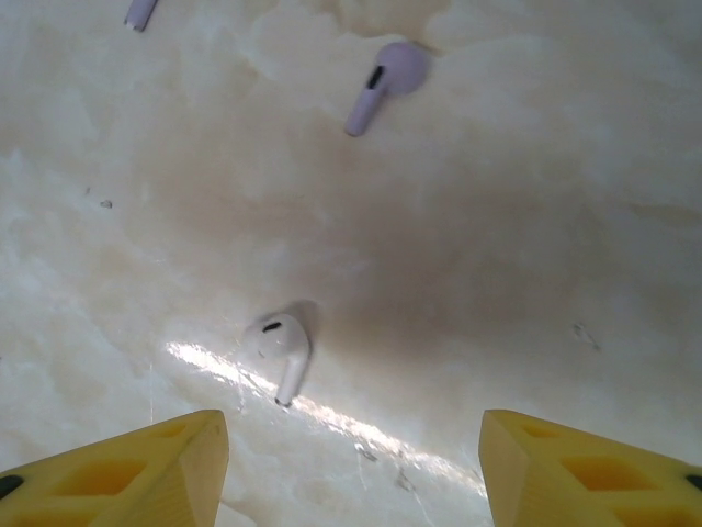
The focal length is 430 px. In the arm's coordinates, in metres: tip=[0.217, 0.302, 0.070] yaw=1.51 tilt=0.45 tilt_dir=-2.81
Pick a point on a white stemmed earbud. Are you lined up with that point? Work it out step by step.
White stemmed earbud: pixel (279, 337)
Spot straight below the gripper: (383, 361)
Error right in the image ≈ -0.036 m
Error up in the image ≈ 0.010 m
Image right, in the arm's axes = (cos(yaw), sin(yaw)) = (cos(1.51), sin(1.51)) = (0.061, 0.998)
Image up, in the arm's axes = (-sin(yaw), cos(yaw)) = (-0.998, 0.061)
Move = error right × image right + error up × image up = -0.036 × (0.061, 0.998) + 0.010 × (-0.998, 0.061) = (-0.012, -0.035) m
Target = tip + move = (0.217, 0.302) + (-0.012, -0.035) = (0.205, 0.267) m
Length of the move = √((-0.012)² + (-0.035)²) = 0.037 m
Lined up (within 0.02 m)? 0.037 ≥ 0.02, so no
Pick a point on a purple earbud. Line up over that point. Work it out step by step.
Purple earbud: pixel (400, 70)
Spot straight below the gripper: (383, 361)
Error right in the image ≈ 0.006 m
Error up in the image ≈ 0.097 m
Image right, in the arm's axes = (cos(yaw), sin(yaw)) = (cos(1.51), sin(1.51)) = (0.061, 0.998)
Image up, in the arm's axes = (-sin(yaw), cos(yaw)) = (-0.998, 0.061)
Move = error right × image right + error up × image up = 0.006 × (0.061, 0.998) + 0.097 × (-0.998, 0.061) = (-0.096, 0.012) m
Target = tip + move = (0.217, 0.302) + (-0.096, 0.012) = (0.121, 0.314) m
Length of the move = √((-0.096)² + 0.012²) = 0.097 m
Lined up already (within 0.02 m)? 0.097 ≥ 0.02, so no
